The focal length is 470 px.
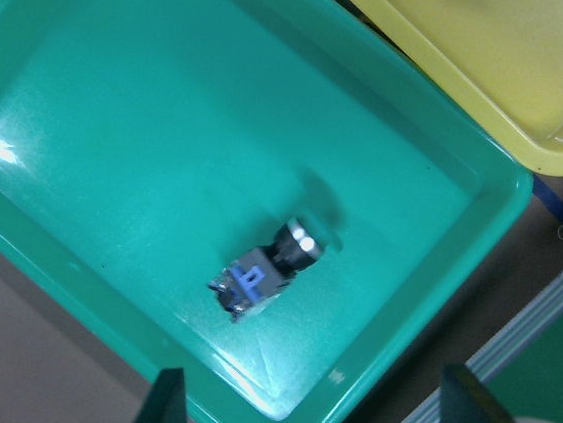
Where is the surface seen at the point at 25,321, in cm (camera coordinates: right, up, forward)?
(-17.6, -7.6, 32.4)

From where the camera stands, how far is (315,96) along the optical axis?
30.6 centimetres

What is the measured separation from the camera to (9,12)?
0.29 meters

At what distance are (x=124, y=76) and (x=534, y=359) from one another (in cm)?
29.4

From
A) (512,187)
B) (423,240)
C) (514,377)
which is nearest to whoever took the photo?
(514,377)

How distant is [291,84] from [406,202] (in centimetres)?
10.7

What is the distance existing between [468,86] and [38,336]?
0.32m

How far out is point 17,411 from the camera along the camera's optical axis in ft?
1.07

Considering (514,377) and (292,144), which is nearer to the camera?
(514,377)

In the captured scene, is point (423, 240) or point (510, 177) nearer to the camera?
point (510, 177)

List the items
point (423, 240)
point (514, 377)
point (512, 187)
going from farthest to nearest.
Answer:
point (423, 240), point (512, 187), point (514, 377)

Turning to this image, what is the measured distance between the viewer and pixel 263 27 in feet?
1.01

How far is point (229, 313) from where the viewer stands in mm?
312

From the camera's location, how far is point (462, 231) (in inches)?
11.58

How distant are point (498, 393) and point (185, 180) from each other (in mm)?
219

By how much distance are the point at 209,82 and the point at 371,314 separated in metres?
0.18

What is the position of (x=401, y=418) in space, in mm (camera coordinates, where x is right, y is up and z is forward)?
(78, -136, 311)

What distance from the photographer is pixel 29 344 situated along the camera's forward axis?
32.4cm

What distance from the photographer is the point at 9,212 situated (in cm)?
31.3

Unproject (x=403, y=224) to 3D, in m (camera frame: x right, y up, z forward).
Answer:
(0.078, -0.008, 0.305)

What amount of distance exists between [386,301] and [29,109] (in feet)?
0.89

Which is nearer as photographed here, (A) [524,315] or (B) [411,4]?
(A) [524,315]

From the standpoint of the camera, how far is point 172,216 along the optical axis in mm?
314
